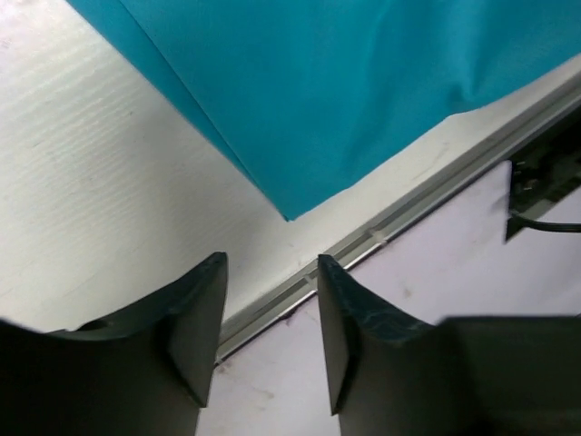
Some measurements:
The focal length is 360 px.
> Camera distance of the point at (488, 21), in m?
about 0.20 meters
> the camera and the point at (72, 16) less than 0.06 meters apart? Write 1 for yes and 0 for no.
0
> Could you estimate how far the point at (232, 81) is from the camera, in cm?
about 17 centimeters
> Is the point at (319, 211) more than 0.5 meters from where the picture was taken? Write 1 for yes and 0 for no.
0
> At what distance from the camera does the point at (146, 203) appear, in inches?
about 8 inches
